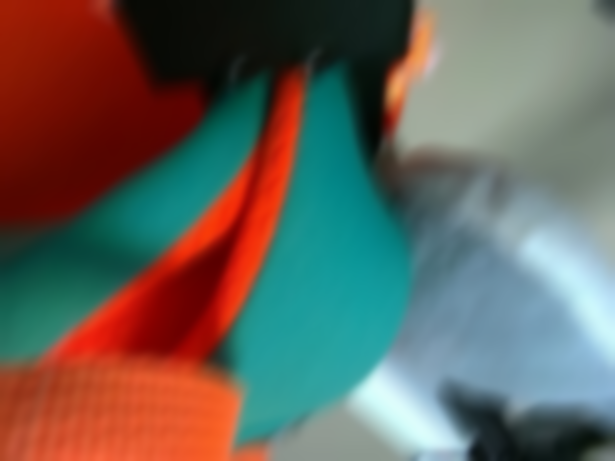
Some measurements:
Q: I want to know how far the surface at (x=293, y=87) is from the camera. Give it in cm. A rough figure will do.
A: 7cm
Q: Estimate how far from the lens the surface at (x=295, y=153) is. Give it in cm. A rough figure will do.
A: 7cm
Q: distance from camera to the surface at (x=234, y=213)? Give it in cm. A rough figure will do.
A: 7cm
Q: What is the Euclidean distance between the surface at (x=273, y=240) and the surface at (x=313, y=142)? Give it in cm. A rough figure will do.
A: 2cm
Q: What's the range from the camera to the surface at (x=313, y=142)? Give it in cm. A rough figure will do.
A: 7cm
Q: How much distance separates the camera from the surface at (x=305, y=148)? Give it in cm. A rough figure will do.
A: 7cm
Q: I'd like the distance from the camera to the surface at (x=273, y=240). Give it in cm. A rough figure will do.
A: 7cm
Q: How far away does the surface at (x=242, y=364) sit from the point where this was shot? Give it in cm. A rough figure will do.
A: 7cm
